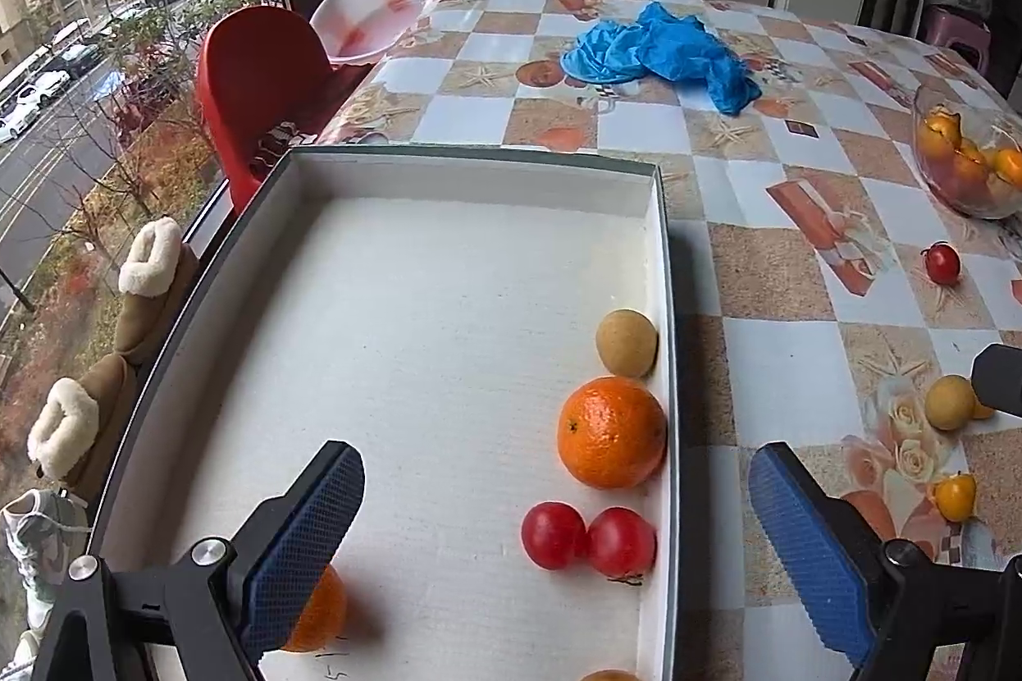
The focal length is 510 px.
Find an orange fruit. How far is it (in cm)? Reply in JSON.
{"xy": [612, 434], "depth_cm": 15.4}
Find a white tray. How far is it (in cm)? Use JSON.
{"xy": [411, 304], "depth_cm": 22.8}
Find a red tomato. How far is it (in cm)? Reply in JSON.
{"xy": [552, 527], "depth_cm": 15.0}
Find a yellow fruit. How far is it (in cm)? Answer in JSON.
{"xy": [949, 404], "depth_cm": 17.4}
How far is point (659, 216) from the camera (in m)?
0.227
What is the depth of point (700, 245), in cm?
25.8
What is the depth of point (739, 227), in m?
0.268
